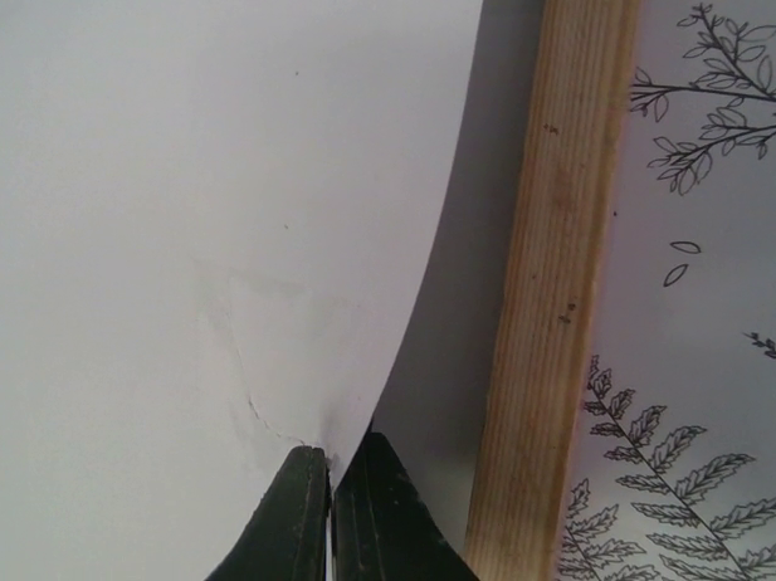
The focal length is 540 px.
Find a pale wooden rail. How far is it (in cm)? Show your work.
Pixel: (566, 304)
Edge pixels: (509, 271), (595, 284)
Apparent span = sqrt((595 - 509)^2 + (284 - 271)^2) = 87 px
Actual span ≈ 1.5 cm
Distance = focal length * actual span / apparent span = 540 * 1.5 / 87 = 9.3 cm
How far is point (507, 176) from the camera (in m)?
0.119
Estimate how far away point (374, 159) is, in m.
0.133
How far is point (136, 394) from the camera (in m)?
0.172
